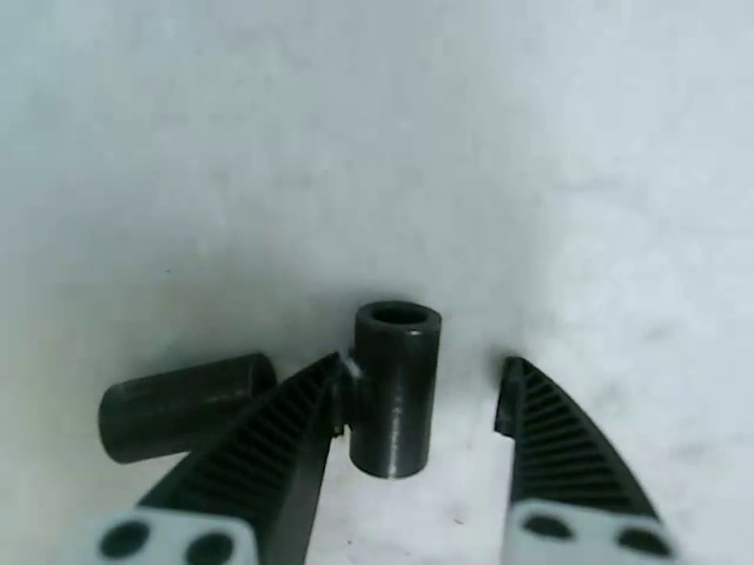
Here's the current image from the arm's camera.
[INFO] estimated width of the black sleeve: 1.9 cm
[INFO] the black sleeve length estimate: 4.2 cm
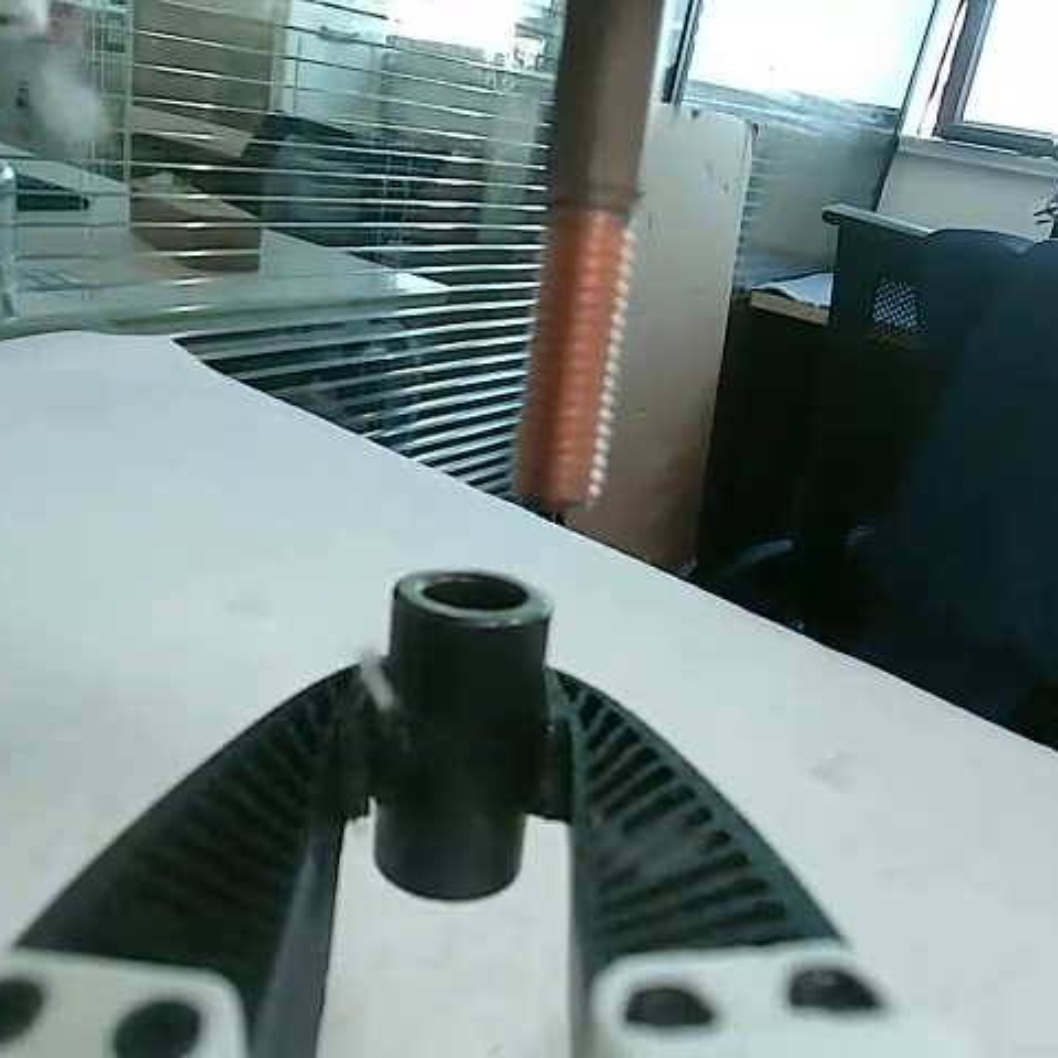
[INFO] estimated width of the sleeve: 2.3 cm
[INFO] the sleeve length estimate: 4.3 cm
